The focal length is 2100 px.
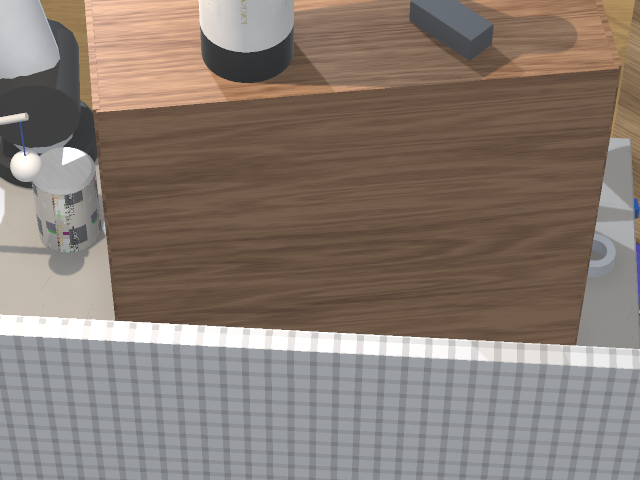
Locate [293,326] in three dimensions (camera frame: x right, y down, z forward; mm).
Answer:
(-28, 91, 2215)

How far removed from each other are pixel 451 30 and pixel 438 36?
24 mm

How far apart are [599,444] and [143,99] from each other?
0.55 m

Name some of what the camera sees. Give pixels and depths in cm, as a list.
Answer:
- block (453, 25): 197.7 cm
- ball (26, 166): 227.1 cm

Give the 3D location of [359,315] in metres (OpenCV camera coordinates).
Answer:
(0.042, 0.079, 2.215)

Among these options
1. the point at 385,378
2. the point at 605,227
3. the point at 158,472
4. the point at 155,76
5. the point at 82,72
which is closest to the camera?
the point at 385,378

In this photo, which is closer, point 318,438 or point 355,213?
point 318,438

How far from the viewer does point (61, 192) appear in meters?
2.38

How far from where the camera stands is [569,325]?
2.27 metres

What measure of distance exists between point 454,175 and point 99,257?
56.2cm

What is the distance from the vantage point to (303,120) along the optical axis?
1979mm

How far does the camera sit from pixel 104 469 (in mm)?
1765

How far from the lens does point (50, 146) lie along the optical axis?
2515 mm

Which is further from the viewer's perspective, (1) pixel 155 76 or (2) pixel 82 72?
(2) pixel 82 72

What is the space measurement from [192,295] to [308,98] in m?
0.30

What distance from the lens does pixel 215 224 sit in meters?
2.08

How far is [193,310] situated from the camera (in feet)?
7.13

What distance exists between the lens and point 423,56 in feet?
6.52
